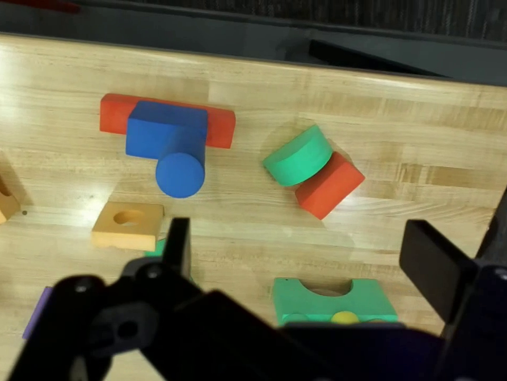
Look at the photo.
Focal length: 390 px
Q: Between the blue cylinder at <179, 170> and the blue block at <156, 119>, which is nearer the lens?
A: blue cylinder
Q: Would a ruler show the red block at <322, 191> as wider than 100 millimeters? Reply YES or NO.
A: NO.
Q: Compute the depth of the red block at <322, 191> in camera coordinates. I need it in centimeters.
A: 47
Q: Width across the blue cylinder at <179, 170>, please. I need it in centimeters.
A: 4
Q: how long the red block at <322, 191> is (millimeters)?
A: 76
